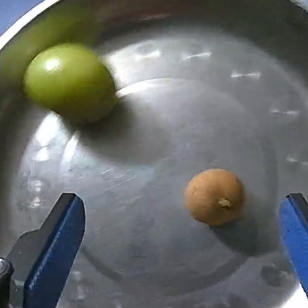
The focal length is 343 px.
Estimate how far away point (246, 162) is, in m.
0.17
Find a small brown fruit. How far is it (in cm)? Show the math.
Position in the image: (214, 197)
Edge pixels: (184, 197), (245, 197)
Apparent size = 245 − 184 = 61 px
Physical size ≈ 2.7 cm
Distance from the camera = focal length × physical size / apparent size = 343 × 2.7 / 61 = 15.2 cm
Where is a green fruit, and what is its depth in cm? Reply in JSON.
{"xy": [71, 91], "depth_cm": 16.0}
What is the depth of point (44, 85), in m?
0.16
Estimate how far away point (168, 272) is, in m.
0.15
